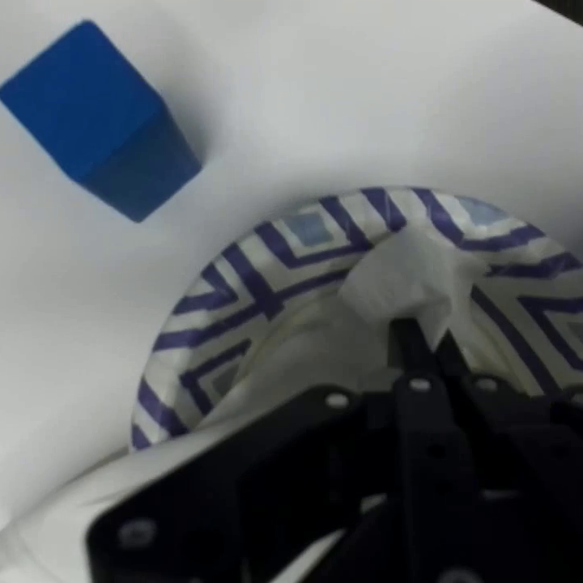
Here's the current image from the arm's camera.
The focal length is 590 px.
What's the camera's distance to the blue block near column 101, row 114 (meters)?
0.144 meters.
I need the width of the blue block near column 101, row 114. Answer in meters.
0.030 meters.
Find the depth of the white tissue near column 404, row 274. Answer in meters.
0.177 meters.
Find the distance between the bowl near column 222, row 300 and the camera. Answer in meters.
0.188 meters.
